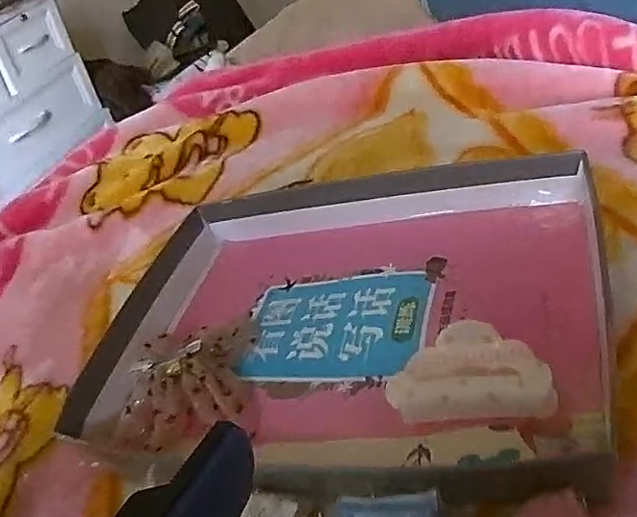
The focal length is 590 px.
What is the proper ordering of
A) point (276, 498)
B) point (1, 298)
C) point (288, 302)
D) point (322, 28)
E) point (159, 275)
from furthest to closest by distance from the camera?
point (322, 28) → point (1, 298) → point (159, 275) → point (288, 302) → point (276, 498)

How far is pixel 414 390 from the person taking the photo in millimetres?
260

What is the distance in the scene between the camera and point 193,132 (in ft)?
2.236

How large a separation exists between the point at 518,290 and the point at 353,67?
42.6 cm

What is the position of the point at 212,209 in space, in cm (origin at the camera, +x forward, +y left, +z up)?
(47.1, 8.7, 3.9)

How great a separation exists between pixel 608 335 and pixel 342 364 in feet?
0.491

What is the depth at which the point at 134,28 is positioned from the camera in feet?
7.111

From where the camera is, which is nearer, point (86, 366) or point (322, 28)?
point (86, 366)

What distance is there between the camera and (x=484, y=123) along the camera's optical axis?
47.8cm

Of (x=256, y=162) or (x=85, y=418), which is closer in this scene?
(x=85, y=418)

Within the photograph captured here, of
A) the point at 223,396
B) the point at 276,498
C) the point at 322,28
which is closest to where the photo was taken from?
the point at 276,498

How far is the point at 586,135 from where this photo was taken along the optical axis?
41.0cm

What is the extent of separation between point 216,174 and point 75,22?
1.763m

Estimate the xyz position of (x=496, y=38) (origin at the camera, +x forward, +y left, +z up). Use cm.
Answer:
(53.7, -16.6, 21.9)

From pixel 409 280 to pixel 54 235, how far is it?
0.427 meters

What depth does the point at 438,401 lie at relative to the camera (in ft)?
0.828

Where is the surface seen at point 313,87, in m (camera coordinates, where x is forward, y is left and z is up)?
(0.647, 0.012, 0.189)

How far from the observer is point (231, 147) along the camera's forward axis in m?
0.650

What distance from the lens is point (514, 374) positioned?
24.4 cm

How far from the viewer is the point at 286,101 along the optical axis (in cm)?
65.8

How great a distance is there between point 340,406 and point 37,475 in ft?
0.730

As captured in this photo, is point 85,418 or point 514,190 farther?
point 514,190

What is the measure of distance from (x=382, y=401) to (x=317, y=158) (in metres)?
0.313
